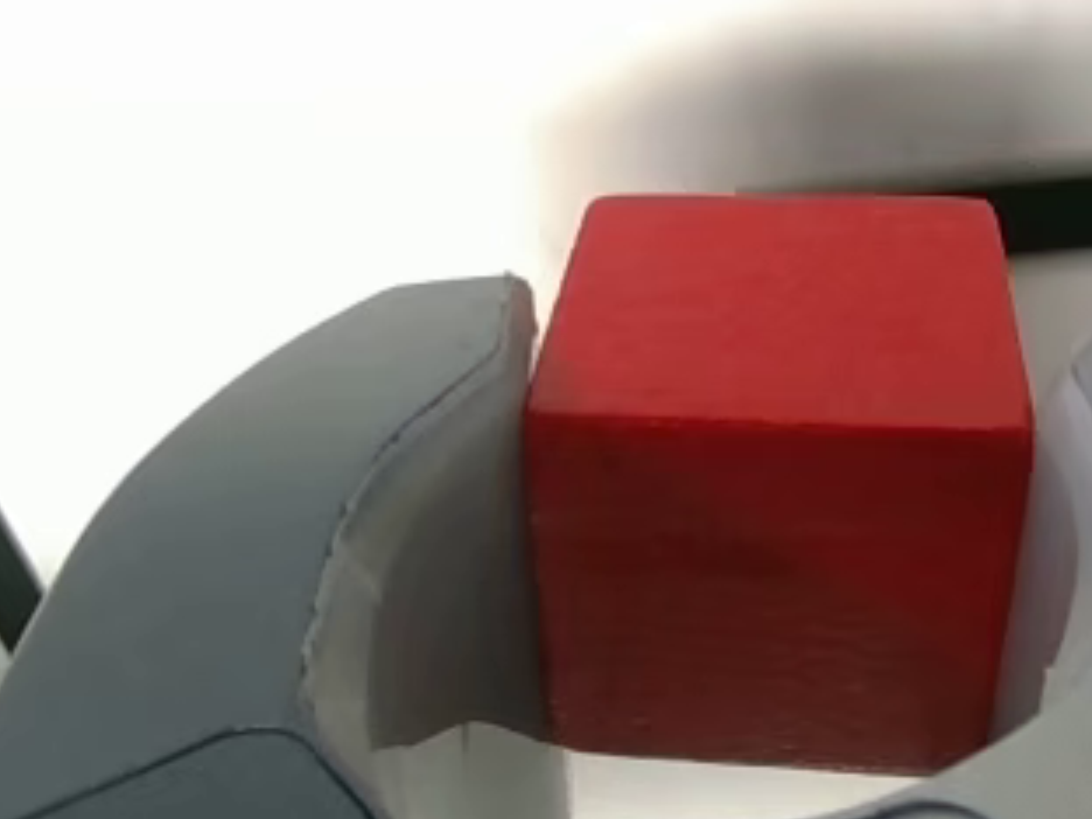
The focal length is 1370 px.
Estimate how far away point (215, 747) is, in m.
0.075
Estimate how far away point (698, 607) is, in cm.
11.2
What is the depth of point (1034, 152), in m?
0.217
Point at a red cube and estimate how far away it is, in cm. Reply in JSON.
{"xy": [775, 418], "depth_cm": 10.3}
